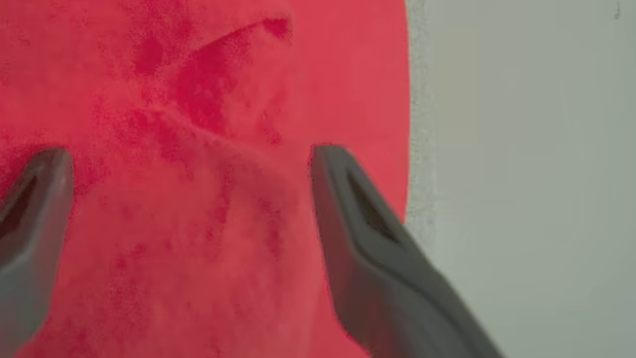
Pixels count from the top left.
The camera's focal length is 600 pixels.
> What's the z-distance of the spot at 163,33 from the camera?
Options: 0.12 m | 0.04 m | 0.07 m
0.12 m
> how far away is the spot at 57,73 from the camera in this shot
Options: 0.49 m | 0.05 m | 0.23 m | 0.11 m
0.11 m
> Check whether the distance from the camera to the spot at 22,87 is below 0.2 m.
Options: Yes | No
Yes
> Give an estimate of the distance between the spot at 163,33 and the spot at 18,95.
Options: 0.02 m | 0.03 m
0.03 m
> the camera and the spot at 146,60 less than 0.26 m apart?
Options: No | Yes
Yes
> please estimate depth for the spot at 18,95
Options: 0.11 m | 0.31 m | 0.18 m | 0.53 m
0.11 m
